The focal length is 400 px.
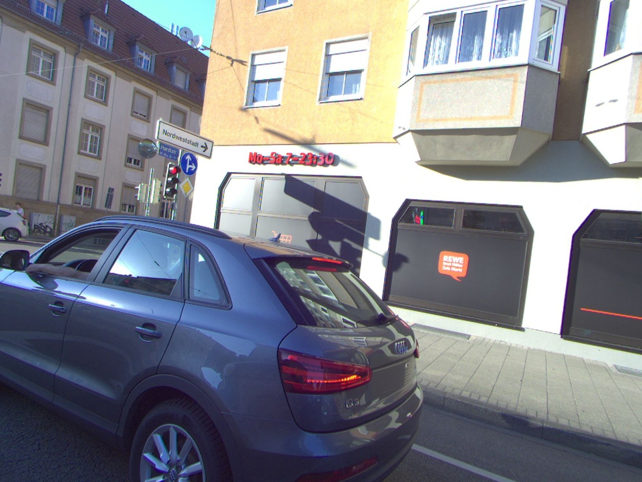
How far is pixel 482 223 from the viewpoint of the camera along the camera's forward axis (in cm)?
929

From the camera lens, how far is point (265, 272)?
2.03 m

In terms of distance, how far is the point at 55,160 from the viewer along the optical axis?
23869 millimetres

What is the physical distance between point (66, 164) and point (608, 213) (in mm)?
27491

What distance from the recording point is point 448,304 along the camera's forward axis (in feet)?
29.3

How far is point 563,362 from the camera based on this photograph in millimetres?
7130

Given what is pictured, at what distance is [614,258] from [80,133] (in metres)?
28.1

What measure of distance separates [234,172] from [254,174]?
2.39ft

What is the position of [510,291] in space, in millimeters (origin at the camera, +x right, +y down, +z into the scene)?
(3938, 1017, 8414)

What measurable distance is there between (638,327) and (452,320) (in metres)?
3.21

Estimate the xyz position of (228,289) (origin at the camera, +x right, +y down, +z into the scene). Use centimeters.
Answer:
(-80, 40, 335)

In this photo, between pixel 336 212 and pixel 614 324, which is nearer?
pixel 614 324

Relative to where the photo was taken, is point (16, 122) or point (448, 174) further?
point (16, 122)

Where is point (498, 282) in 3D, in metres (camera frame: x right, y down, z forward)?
(3.75, 0.85, 8.52)

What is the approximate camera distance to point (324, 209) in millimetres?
10528

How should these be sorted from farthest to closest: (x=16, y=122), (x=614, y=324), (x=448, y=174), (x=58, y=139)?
(x=58, y=139) → (x=16, y=122) → (x=448, y=174) → (x=614, y=324)

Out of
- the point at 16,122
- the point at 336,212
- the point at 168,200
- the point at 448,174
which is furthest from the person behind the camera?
the point at 168,200

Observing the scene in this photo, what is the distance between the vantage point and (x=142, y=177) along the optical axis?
2917 cm

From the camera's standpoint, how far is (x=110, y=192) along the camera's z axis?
80.8 feet

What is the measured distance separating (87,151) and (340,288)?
1123 inches

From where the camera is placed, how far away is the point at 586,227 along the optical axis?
7904 mm

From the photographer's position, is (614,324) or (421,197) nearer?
(614,324)

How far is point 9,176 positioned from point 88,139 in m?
5.40
